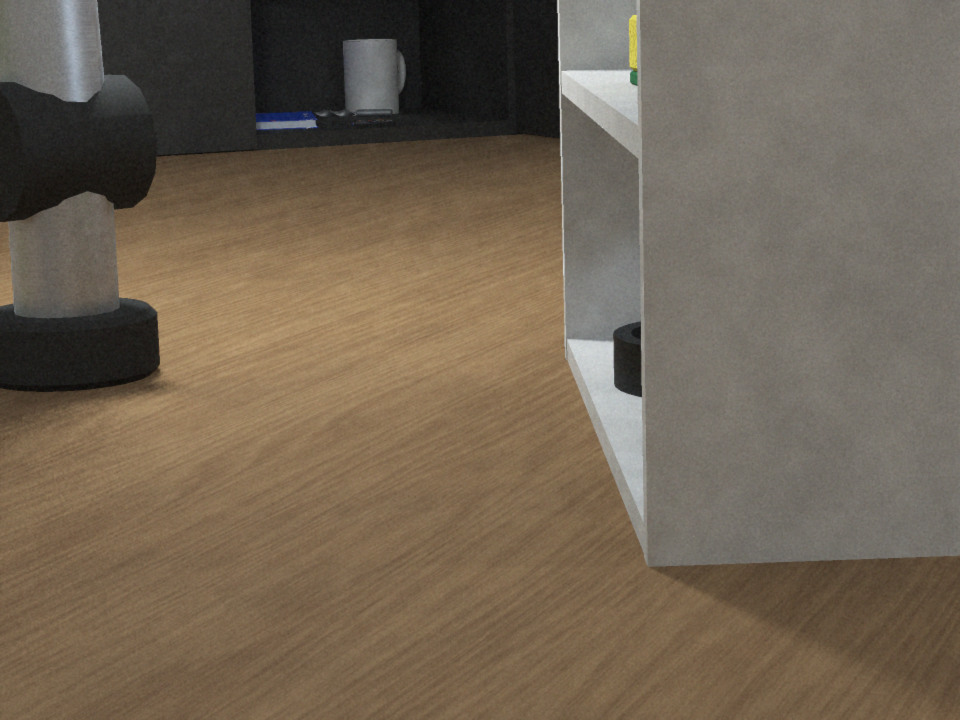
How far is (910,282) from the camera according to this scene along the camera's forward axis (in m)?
0.720

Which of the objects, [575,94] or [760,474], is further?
[575,94]

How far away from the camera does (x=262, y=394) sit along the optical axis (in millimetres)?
1050

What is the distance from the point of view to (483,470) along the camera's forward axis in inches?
34.68

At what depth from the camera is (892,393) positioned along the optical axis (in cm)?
72.7

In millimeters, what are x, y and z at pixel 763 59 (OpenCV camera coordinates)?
(94, -99, 705)

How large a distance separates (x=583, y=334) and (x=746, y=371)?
39.3cm

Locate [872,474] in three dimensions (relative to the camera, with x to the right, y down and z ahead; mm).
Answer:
(135, 39, 732)

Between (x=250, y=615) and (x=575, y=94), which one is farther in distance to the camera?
(x=575, y=94)

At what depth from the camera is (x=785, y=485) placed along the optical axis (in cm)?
73.1

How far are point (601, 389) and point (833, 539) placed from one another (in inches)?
10.25

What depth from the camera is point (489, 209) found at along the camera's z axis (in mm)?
1804

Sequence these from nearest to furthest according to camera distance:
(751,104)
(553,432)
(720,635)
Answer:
(720,635) → (751,104) → (553,432)

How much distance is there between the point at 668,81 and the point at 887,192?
0.083m

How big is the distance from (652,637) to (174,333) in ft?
2.058

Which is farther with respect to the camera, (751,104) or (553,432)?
(553,432)

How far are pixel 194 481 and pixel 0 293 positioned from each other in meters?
0.575

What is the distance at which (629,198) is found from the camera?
3.617 feet

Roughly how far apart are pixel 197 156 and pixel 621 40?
1.364 metres

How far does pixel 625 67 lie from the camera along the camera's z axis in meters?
1.090

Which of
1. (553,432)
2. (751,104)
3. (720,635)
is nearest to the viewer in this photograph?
(720,635)

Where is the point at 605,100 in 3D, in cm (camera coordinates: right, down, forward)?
(5.0, -10.4, 85.5)

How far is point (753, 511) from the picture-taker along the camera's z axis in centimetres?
73.3
